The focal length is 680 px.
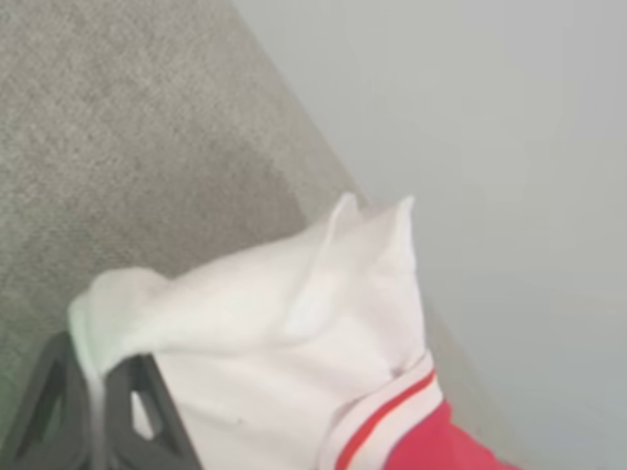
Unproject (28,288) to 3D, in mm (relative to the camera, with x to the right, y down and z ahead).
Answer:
(-58, 11, 130)

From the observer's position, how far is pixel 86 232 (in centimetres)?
14.9

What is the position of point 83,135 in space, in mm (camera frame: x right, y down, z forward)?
(-55, -24, 156)

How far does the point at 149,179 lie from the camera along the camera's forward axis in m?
0.173

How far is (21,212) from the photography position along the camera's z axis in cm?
13.3

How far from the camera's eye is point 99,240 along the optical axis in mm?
152

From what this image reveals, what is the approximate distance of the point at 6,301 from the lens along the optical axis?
0.124 metres

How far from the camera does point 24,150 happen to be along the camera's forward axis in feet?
0.455

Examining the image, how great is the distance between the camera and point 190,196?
0.609 feet

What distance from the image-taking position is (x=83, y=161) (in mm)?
154

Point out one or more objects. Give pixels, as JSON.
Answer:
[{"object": "white sleeve", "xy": [274, 313]}]
